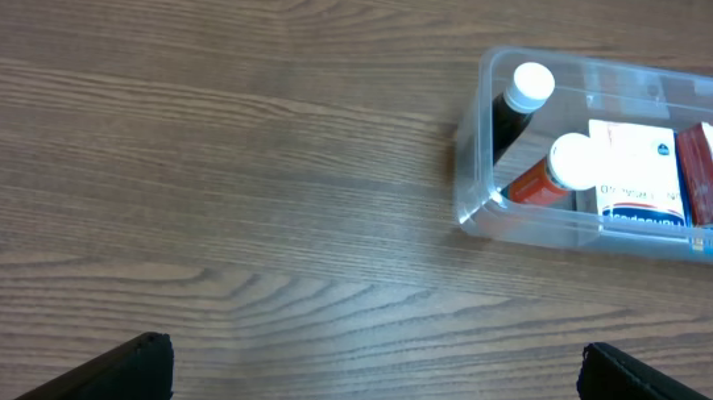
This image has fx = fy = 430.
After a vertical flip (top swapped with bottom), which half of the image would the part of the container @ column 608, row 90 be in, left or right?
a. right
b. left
a

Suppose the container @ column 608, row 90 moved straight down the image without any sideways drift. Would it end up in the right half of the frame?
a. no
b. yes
b

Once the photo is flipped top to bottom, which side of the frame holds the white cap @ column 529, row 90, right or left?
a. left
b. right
b

